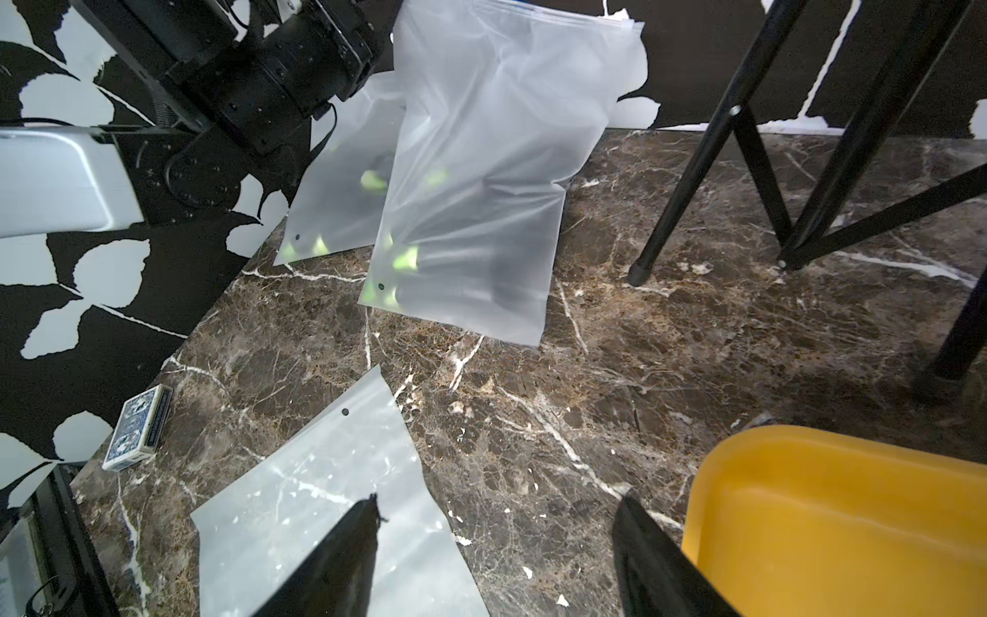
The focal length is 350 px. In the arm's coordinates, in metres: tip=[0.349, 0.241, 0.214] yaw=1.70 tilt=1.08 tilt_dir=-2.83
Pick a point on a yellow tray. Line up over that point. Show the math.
Yellow tray: pixel (830, 523)
Going straight down, the gripper lands at: (576, 547)
Gap right in the image ≈ 0.157 m
Gap up in the image ≈ 0.012 m
Image right, in the arm's axes = (cos(yaw), sin(yaw)) = (cos(1.70), sin(1.70)) = (-0.129, 0.992)
Image up, in the arm's axes = (-sin(yaw), cos(yaw)) = (-0.992, -0.129)
Move = gap right * image right + gap up * image up = 0.157 * (-0.129, 0.992) + 0.012 * (-0.992, -0.129) = (-0.032, 0.154) m
Goal = tip + move = (0.349, 0.241) + (-0.032, 0.154) = (0.317, 0.395) m
Length of the move = sqrt((-0.032)^2 + 0.154^2) = 0.157 m
Lined up before the move (within 0.02 m)? 0.157 >= 0.02, so no
